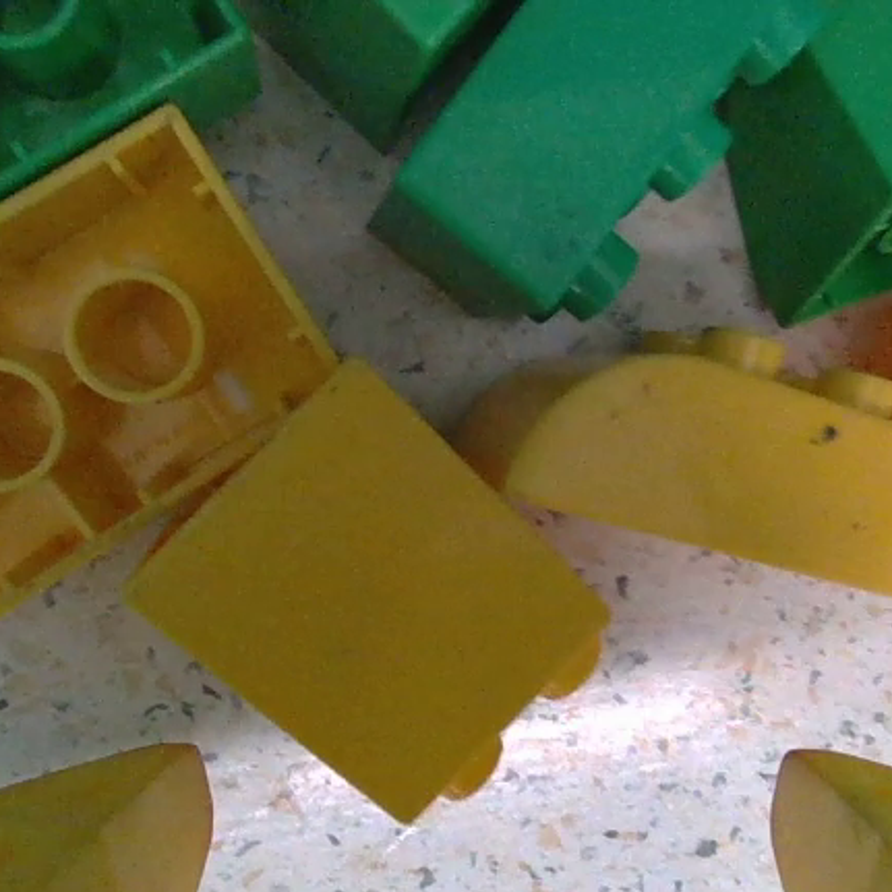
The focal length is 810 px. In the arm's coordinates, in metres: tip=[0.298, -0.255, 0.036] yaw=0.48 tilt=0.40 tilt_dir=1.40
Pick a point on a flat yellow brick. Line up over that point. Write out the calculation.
Flat yellow brick: pixel (365, 580)
Spot straight below the gripper: (488, 791)
Offset right in the image ≈ -0.015 m
Offset up in the image ≈ 0.028 m
Image right, in the arm's axes = (cos(yaw), sin(yaw)) = (cos(0.48), sin(0.48)) = (0.887, 0.462)
Image up, in the arm's axes = (-sin(yaw), cos(yaw)) = (-0.462, 0.887)
Move = offset right × image right + offset up × image up = -0.015 × (0.887, 0.462) + 0.028 × (-0.462, 0.887) = (-0.026, 0.018) m
New position = tip + move = (0.298, -0.255) + (-0.026, 0.018) = (0.272, -0.237) m
Length of the move = √((-0.026)² + 0.018²) = 0.032 m
Lined up before moving (within 0.02 m)? 0.032 ≥ 0.02, so no
